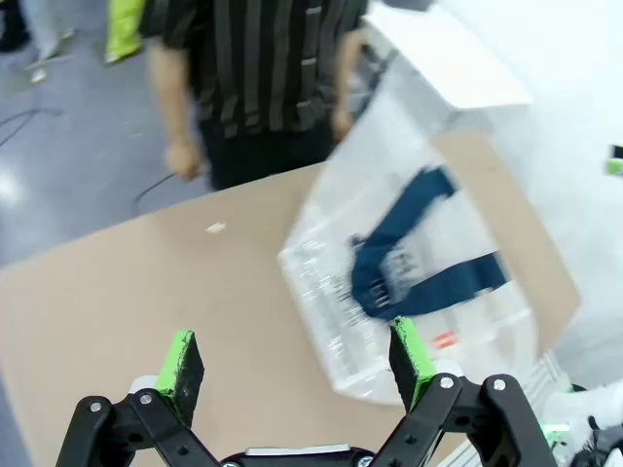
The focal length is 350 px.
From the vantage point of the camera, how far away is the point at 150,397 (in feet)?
0.310

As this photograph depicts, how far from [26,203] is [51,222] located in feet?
0.651

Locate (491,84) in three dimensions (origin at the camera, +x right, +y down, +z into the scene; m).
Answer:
(0.689, -0.577, 1.085)

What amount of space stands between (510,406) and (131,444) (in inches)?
4.63

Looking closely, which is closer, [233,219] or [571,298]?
[233,219]

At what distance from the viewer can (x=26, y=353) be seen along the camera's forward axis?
39.4 centimetres

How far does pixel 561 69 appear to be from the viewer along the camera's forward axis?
999mm

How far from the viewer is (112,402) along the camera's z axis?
0.411 meters

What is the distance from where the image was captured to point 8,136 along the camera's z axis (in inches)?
57.10

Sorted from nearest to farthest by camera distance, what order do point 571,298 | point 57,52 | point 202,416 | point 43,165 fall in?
point 202,416, point 571,298, point 43,165, point 57,52

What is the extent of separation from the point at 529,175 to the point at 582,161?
0.273 meters

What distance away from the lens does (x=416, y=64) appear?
969mm

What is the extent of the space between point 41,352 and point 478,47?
1.741 m

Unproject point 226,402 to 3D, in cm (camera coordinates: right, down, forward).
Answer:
(-10.9, 22.8, 45.7)

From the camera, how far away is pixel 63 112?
1626 millimetres

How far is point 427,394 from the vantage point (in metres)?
0.097

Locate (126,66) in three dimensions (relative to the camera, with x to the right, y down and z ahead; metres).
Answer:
(-1.160, -1.140, 1.912)

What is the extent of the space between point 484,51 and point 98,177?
6.166 feet

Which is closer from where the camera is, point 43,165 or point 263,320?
point 263,320

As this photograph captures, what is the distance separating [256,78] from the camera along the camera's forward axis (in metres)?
0.600

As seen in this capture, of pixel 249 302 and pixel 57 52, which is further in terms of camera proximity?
pixel 57 52

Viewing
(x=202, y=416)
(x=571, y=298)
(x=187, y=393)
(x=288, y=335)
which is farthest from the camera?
(x=571, y=298)

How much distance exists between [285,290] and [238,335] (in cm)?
10.7
